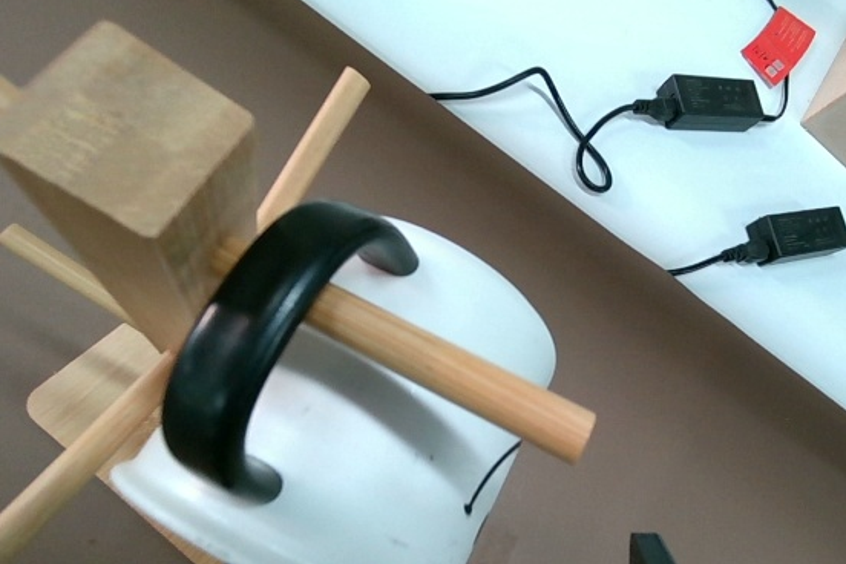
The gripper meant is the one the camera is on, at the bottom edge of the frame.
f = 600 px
L/R of the black handle at pixel (x=242, y=330) w.r.t. gripper: left
the black handle at pixel (x=242, y=330) camera range (centimeters): 9.5
